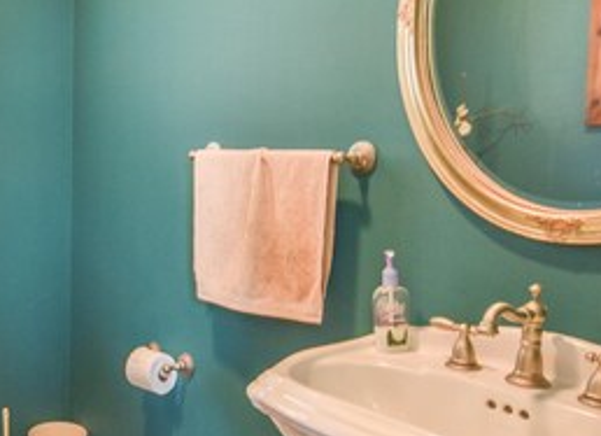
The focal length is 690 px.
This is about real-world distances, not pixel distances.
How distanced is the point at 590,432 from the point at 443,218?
1.48ft

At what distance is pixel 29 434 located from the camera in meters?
2.25

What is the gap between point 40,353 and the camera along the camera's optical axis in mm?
2288

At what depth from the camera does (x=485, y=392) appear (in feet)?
4.07

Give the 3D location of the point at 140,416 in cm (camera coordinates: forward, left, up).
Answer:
(209, 50, -62)

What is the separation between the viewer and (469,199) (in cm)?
138

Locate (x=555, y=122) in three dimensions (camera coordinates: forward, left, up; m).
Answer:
(1.31, -0.40, 0.16)

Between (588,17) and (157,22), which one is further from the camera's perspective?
(157,22)

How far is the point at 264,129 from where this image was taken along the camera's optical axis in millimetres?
1712

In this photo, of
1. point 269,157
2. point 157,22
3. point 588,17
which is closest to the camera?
point 588,17

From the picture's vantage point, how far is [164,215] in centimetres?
198

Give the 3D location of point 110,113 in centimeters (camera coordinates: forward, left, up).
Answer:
(214, 61, 34)

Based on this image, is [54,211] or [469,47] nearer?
[469,47]

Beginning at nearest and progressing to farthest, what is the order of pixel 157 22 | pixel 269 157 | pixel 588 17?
pixel 588 17
pixel 269 157
pixel 157 22

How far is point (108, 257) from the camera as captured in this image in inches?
85.8

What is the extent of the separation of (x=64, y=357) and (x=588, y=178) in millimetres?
1779

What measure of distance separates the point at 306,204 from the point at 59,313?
3.98 ft

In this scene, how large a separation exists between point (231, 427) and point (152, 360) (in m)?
0.28

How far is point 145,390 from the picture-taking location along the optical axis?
203 cm

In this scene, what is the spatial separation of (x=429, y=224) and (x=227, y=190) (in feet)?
1.59

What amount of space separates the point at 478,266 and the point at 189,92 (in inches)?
35.7

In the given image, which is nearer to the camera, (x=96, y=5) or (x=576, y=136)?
(x=576, y=136)

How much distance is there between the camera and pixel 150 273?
6.66 ft
